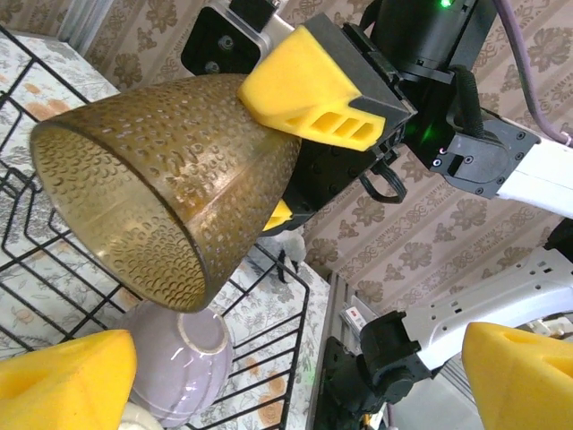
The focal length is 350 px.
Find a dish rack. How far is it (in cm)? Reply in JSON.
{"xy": [60, 296], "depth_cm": 32.5}
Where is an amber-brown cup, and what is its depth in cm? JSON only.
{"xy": [164, 176], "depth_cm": 8.5}
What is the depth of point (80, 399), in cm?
7.3
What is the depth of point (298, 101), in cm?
11.7
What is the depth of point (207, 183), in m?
0.09
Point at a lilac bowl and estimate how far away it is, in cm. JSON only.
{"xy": [183, 349], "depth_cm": 27.7}
